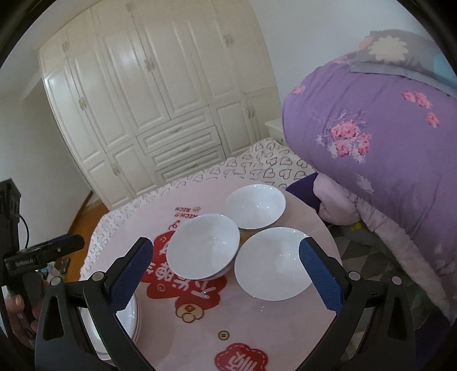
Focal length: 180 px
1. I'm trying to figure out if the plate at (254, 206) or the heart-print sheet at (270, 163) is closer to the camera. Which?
The plate
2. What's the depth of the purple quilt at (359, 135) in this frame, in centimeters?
About 27.7 cm
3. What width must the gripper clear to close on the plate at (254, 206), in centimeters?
About 11.6 cm
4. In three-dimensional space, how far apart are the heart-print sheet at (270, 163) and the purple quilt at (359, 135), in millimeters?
About 975 mm
